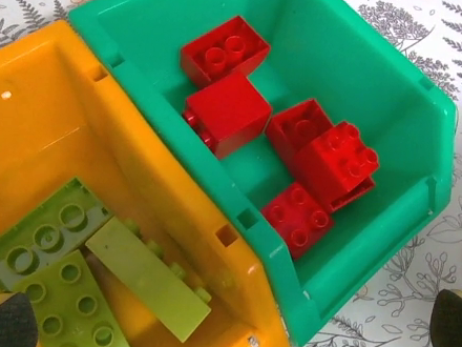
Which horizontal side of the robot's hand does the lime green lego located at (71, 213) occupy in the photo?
left
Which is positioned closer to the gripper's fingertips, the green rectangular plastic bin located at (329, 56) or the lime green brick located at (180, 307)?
the lime green brick
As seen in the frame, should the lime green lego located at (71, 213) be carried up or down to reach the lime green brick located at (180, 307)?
down
